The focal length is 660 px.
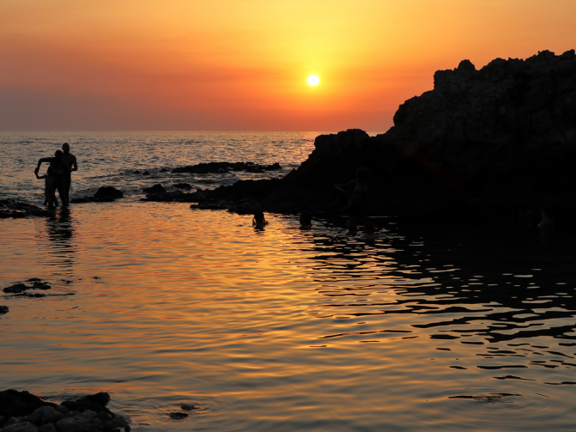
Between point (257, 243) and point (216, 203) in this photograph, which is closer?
point (257, 243)

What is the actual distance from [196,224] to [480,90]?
14.2 m

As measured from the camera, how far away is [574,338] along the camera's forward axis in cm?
897

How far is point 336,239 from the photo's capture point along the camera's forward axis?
1985 centimetres

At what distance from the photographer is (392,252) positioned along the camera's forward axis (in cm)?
1728

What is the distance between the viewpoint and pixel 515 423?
5964mm

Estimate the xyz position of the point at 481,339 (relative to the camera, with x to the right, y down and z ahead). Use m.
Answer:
(2.58, 1.65, 8.86)

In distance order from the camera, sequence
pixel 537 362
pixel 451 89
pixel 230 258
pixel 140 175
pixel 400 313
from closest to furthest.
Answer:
pixel 537 362
pixel 400 313
pixel 230 258
pixel 451 89
pixel 140 175

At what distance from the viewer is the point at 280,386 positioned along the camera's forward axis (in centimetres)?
693

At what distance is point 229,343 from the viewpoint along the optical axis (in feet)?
27.9

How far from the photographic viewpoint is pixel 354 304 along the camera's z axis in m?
10.9

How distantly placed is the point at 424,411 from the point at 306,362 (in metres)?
1.84

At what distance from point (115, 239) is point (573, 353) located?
549 inches

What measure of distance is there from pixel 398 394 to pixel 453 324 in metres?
3.27

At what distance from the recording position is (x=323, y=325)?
9553 millimetres

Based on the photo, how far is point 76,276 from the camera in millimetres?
13313

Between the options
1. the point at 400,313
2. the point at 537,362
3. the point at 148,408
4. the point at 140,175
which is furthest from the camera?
the point at 140,175

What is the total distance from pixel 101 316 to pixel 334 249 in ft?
28.7

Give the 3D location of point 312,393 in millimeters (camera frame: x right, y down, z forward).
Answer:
(243, 1796, 6694)

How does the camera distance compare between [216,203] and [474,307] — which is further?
[216,203]

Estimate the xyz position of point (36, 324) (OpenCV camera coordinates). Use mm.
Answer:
(-3610, 1553, 9461)

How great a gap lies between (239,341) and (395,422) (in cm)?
314
